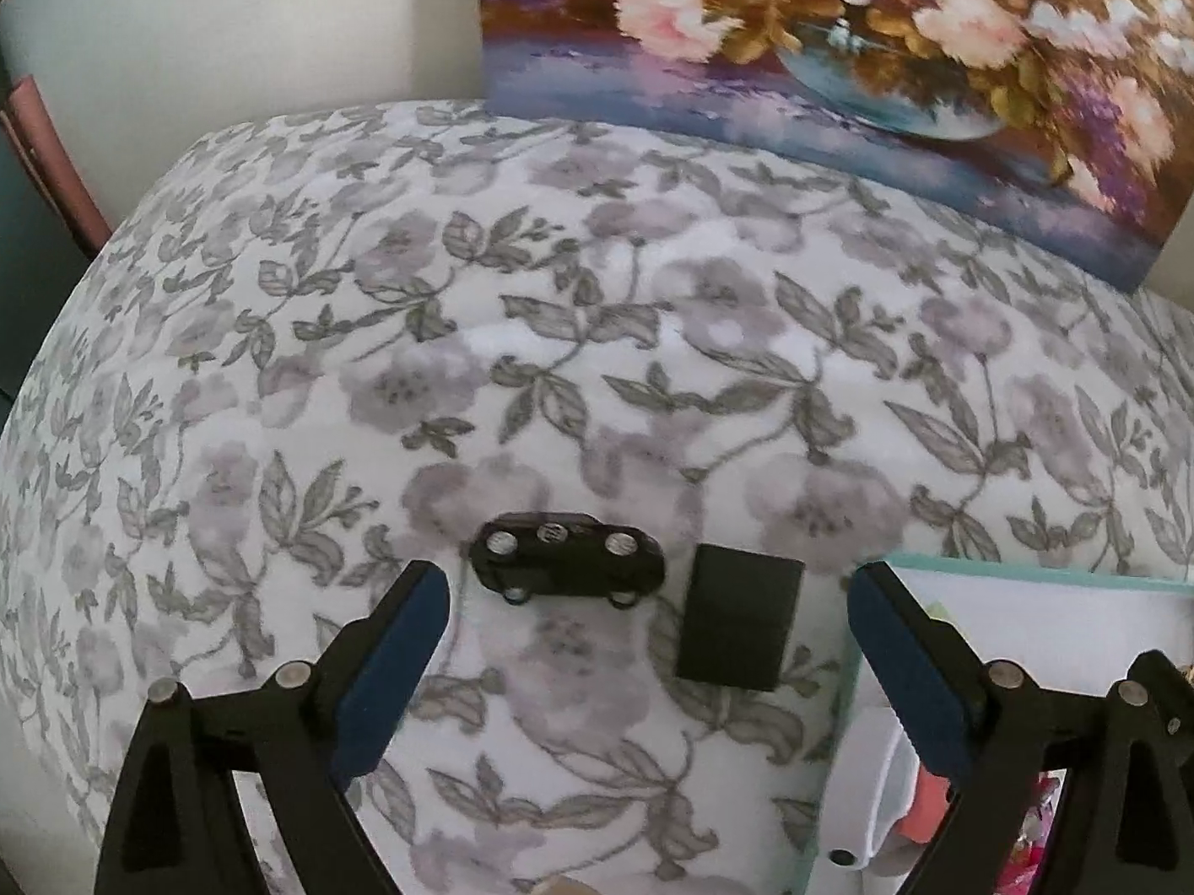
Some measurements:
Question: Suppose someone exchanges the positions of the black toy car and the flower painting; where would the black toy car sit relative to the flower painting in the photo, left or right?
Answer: right

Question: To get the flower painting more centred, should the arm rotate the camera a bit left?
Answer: no

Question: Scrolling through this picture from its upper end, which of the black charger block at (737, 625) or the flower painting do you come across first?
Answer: the flower painting

